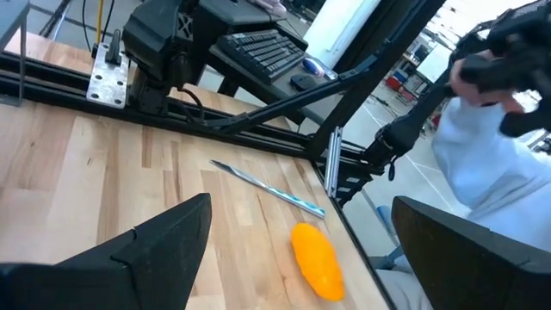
From the lens, the spot at (329, 21) is about four hundred centimetres away.
From the lens, the spot at (21, 151) is about thirty-one centimetres away.
Measured in 3D, the distance from the spot at (136, 238) to the spot at (21, 151) is thirty-five centimetres.
The estimated depth of the spot at (136, 238) from the camera is seven centimetres.
